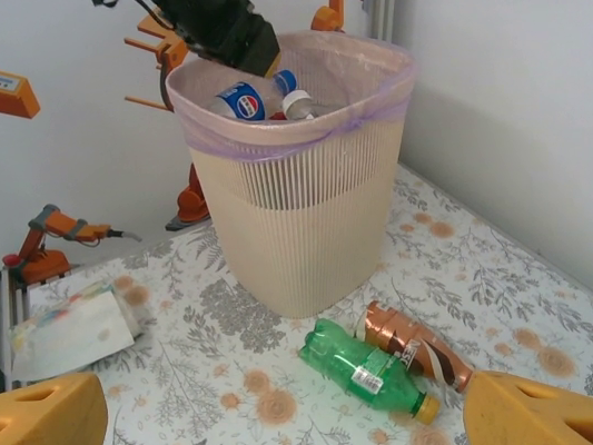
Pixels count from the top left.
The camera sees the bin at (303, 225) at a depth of 0.488 m.
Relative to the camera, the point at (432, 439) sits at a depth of 0.465 m.
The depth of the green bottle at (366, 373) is 0.469 m.
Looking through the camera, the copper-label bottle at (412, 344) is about 0.499 m away.
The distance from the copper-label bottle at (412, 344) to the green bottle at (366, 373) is 0.068 m.
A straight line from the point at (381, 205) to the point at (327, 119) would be 0.182 m long.
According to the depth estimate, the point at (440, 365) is 0.491 m from the camera.
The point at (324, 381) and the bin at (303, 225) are 0.194 m apart.
